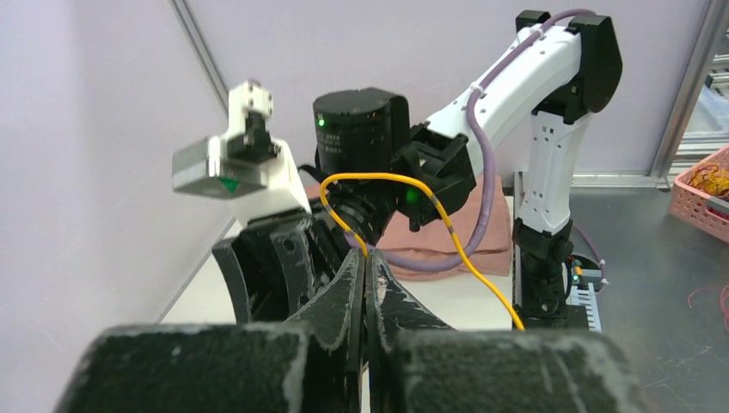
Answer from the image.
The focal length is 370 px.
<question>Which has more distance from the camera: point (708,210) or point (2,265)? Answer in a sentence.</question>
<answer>Between point (708,210) and point (2,265), the one that lies farther from the camera is point (708,210).</answer>
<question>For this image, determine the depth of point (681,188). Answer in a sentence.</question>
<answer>The scene depth at point (681,188) is 68.6 centimeters.</answer>
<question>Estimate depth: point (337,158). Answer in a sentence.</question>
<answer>The distance between the lens and point (337,158) is 26.7 centimeters.</answer>
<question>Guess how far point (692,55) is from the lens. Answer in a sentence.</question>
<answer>The distance between the camera and point (692,55) comes out to 66.2 centimeters.</answer>
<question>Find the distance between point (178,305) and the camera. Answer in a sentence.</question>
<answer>The scene depth at point (178,305) is 80.7 centimeters.</answer>
